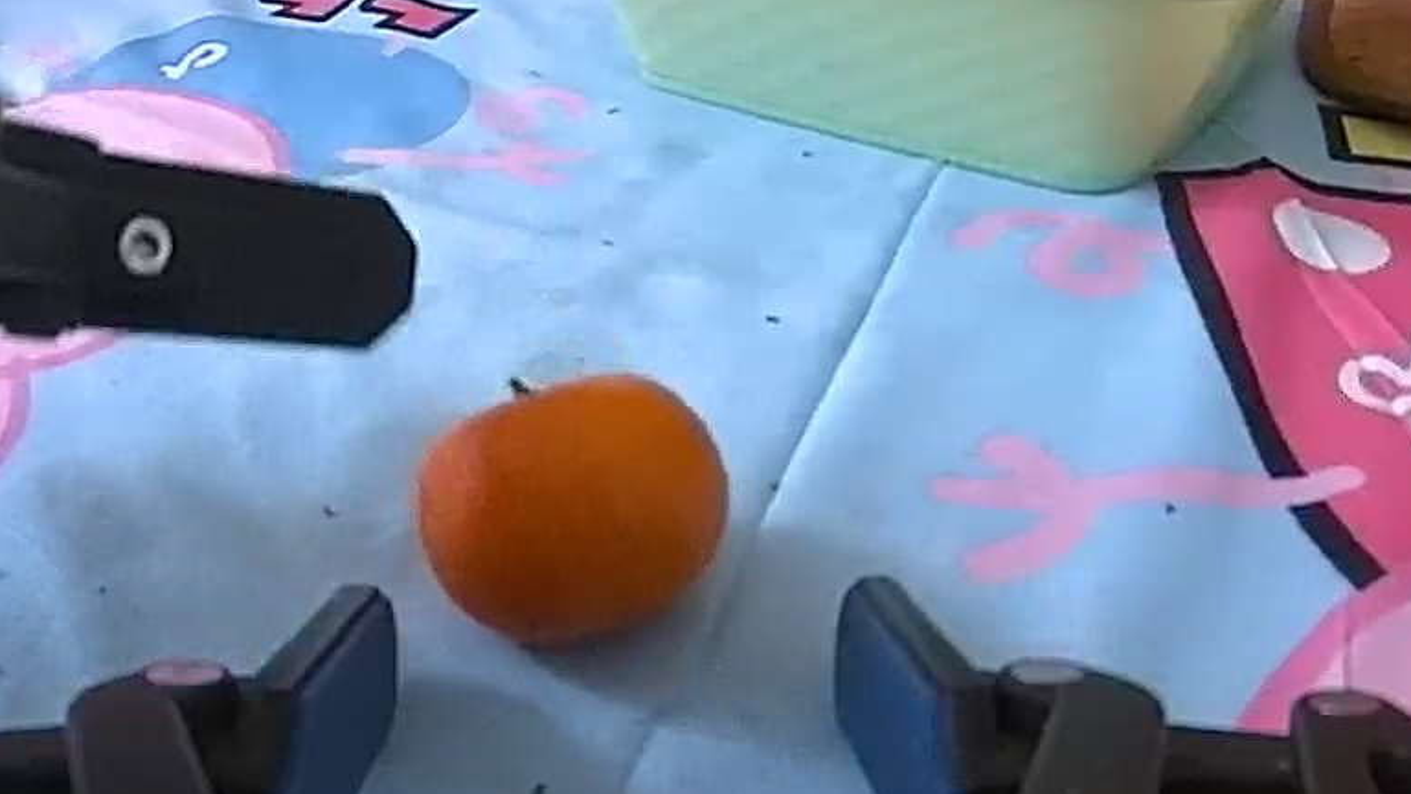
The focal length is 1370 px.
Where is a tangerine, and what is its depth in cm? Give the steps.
Location: (566, 510)
Edge pixels: (429, 562), (720, 458)
Span in pixels = sqrt((720 - 429)**2 + (562 - 458)**2) = 309 px
Real span ~ 3.6 cm
Distance from the camera = focal length * real span / span in pixels = 1370 * 3.6 / 309 = 16.0 cm
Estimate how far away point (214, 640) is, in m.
0.177
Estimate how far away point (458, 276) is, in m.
0.258
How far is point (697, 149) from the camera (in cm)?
30.2
